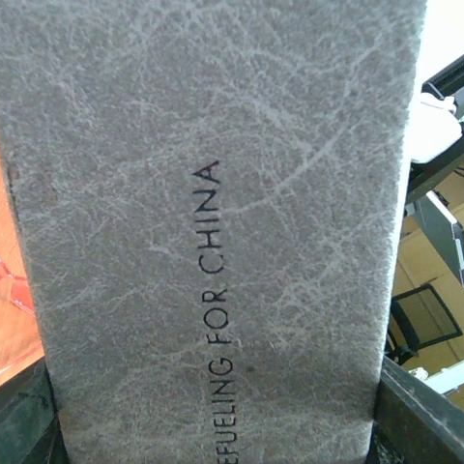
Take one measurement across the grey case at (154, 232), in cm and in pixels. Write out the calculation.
Actual size ~ 6.5 cm
Endpoints: (19, 232), (397, 232)
Size in the image = 397 - 19 = 378 px
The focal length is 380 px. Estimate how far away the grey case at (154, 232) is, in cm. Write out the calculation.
Distance = focal length * actual size / size in the image = 380 * 6.5 / 378 = 6.5 cm
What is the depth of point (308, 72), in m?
0.056
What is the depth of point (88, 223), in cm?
6.4
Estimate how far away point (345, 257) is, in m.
0.066
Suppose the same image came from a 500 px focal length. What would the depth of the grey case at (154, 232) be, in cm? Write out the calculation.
Distance = focal length * actual size / size in the image = 500 * 6.5 / 378 = 8.6 cm
